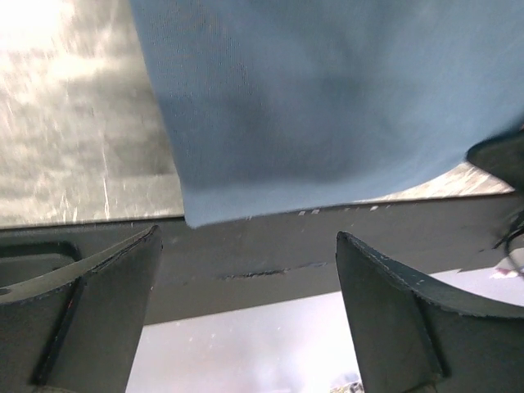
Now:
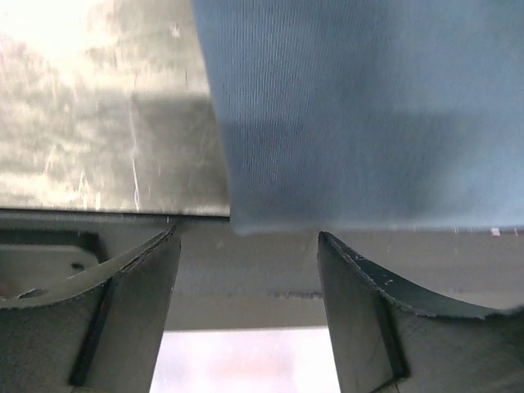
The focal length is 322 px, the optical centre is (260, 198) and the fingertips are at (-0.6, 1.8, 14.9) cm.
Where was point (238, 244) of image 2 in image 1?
[189, 238]
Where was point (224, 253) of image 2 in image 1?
[178, 247]
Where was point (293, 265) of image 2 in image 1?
[234, 250]
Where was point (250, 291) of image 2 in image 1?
[202, 278]
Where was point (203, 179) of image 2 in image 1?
[158, 190]
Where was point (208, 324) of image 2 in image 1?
[169, 315]
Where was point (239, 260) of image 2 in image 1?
[190, 252]
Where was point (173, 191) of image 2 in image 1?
[135, 201]
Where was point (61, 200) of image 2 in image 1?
[44, 216]
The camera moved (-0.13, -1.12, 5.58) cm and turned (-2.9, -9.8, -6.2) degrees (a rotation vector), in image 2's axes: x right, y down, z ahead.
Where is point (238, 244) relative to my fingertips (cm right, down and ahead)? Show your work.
Same point in image 1: (189, 238)
Lens distortion: small
With the camera's turn undone = (189, 238) rotated by (2.9, 9.8, 6.2) degrees = (242, 216)
Parallax in y = 216 - 244 = -28 px
Pixels from centre = 216 - 198 = 18 px
Depth = (focal length × move down - pixels from centre × move ahead) / parallax = (322 × (-1.12) - 18 × 5.58) / (-28) = (-360.64 - 100.44) / (-28) = -461.08 / (-28) = 16.5 cm
Right of the camera = (x - centre x) × depth / focal length = (238 - 260) × 16.5 / 322 = -1.1 cm
Down from the camera = (y - centre y) × depth / focal length = (244 - 198) × 16.5 / 322 = 2.4 cm
From the fingertips = (right, down, depth) - fingertips = (-1.1, 2.4, 16.5) - (-0.6, 1.8, 14.9) = (-0.5, 0.6, 1.6) cm
Between the fingers? maybe
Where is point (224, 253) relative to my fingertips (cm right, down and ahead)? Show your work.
Same point in image 1: (178, 247)
Lens distortion: small
With the camera's turn undone = (178, 247) rotated by (2.9, 9.8, 6.2) degrees = (231, 223)
Parallax in y = 223 - 253 = -30 px
Pixels from centre = 223 - 198 = 25 px
Depth = (focal length × move down - pixels from centre × move ahead) / parallax = (322 × (-1.12) - 25 × 5.58) / (-30) = (-360.64 - 139.5) / (-30) = -500.14 / (-30) = 16.7 cm
Right of the camera = (x - centre x) × depth / focal length = (224 - 260) × 16.7 / 322 = -1.9 cm
Down from the camera = (y - centre y) × depth / focal length = (253 - 198) × 16.7 / 322 = 2.9 cm
From the fingertips = (right, down, depth) - fingertips = (-1.9, 2.9, 16.7) - (-0.6, 1.8, 14.9) = (-1.3, 1.1, 1.8) cm
Between the fingers? no
